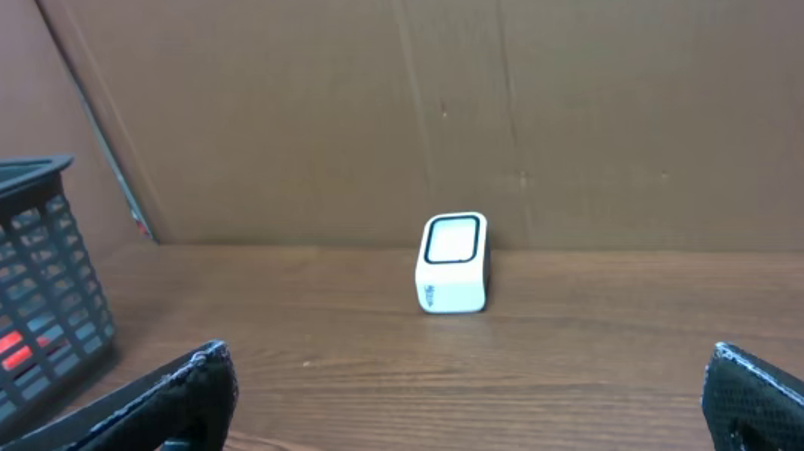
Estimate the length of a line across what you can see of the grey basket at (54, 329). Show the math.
Real size ≈ 28.5 cm
Edges: (53, 157), (53, 396)
Size in the image = 396 - 157 = 239 px
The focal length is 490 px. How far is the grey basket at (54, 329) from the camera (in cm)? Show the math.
Depth = focal length * real size / size in the image = 490 * 28.5 / 239 = 58.4 cm
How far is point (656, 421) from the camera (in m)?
0.441
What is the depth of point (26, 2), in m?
0.856
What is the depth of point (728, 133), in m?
0.596
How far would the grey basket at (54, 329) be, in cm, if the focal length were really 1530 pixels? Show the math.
Depth = focal length * real size / size in the image = 1530 * 28.5 / 239 = 182.4 cm
